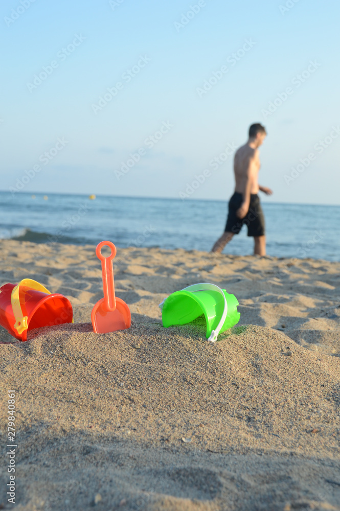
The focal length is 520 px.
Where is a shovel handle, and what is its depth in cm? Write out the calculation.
Position in the image: (107, 274)
Endpoints: (105, 241), (110, 310)
Span in the image = √((110 - 105)² + (310 - 241)²) = 69 px
True span ≈ 13.8 cm
Distance = focal length × true span / span in the image = 520 × 13.8 / 69 = 104.0 cm
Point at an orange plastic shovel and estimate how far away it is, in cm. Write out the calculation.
Position in the image: (109, 304)
Endpoints: (105, 241), (111, 331)
Span in the image = √((111 - 105)² + (331 - 241)²) = 90 px
True span ≈ 18.5 cm
Distance = focal length × true span / span in the image = 520 × 18.5 / 90 = 106.9 cm
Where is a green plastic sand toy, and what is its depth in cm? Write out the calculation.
Position in the image: (200, 305)
Endpoints: (159, 305), (239, 312)
Span in the image = √((239 - 159)² + (312 - 305)²) = 80 px
True span ≈ 16.3 cm
Distance = focal length × true span / span in the image = 520 × 16.3 / 80 = 106.0 cm
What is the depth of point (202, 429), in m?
0.840
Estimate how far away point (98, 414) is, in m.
0.868
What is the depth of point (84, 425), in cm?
83.8
